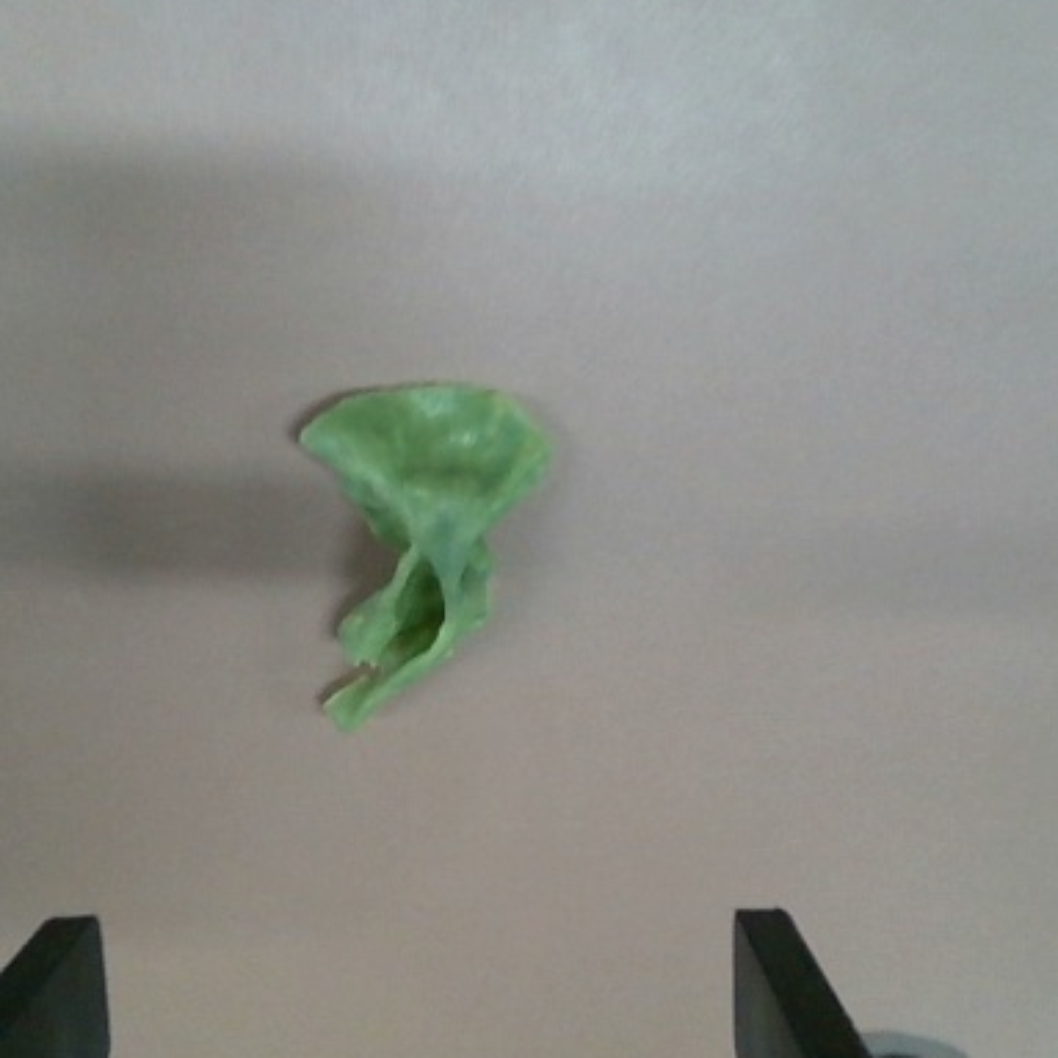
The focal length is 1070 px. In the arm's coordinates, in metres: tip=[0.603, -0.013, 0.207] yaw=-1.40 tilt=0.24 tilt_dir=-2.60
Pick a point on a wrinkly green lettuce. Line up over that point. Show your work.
Wrinkly green lettuce: pixel (435, 462)
Spot straight below the gripper: (398, 525)
Error right in the image ≈ 0.013 m
Error up in the image ≈ 0.020 m
Image right, in the arm's axes = (cos(yaw), sin(yaw)) = (cos(-1.40), sin(-1.40)) = (0.170, -0.985)
Image up, in the arm's axes = (-sin(yaw), cos(yaw)) = (0.985, 0.170)
Move = error right × image right + error up × image up = 0.013 × (0.170, -0.985) + 0.020 × (0.985, 0.170) = (0.022, -0.009) m
Target = tip + move = (0.603, -0.013) + (0.022, -0.009) = (0.625, -0.022) m
Distance to move = √(0.022² + (-0.009)²) = 0.024 m
Already lined up (within 0.02 m)? 0.024 ≥ 0.02, so no
